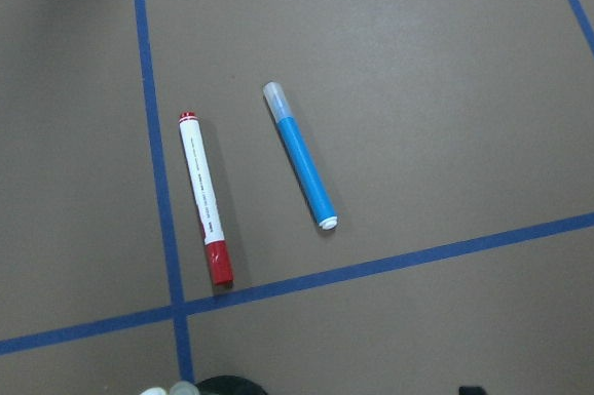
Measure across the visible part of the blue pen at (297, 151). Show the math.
True size ≈ 13.4 cm
Edges: (268, 83), (330, 228)
Apparent size = √((330 − 268)² + (228 − 83)²) = 158 px
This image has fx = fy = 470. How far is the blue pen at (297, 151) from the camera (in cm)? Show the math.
Depth = focal length × true size ÷ apparent size = 470 × 13.4 ÷ 158 = 39.9 cm
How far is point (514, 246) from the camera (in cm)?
36.6
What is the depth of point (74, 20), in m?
0.439
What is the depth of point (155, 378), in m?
0.337
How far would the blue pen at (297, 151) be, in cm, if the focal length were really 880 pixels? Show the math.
Depth = focal length × true size ÷ apparent size = 880 × 13.4 ÷ 158 = 74.6 cm
